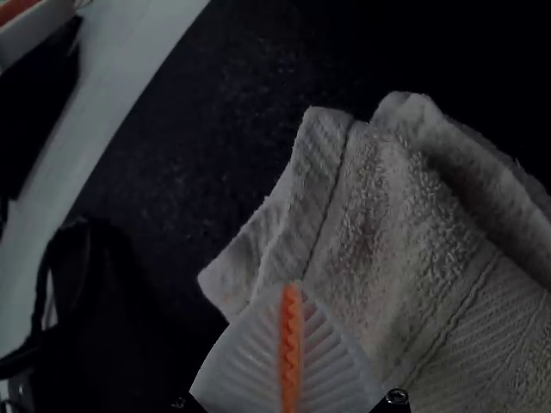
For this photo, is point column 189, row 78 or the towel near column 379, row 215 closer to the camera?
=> the towel near column 379, row 215
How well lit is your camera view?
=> The view is dim, with much of the scene in deep shadow.
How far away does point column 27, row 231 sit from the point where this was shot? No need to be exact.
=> approx. 56 centimeters
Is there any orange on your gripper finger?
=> Yes, an orange strip
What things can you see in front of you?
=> A folded cloth, a dark surface, a black cable and a gripper finger
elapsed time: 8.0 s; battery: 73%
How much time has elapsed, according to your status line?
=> 8.0 s
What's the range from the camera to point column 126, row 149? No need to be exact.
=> approx. 38 centimeters
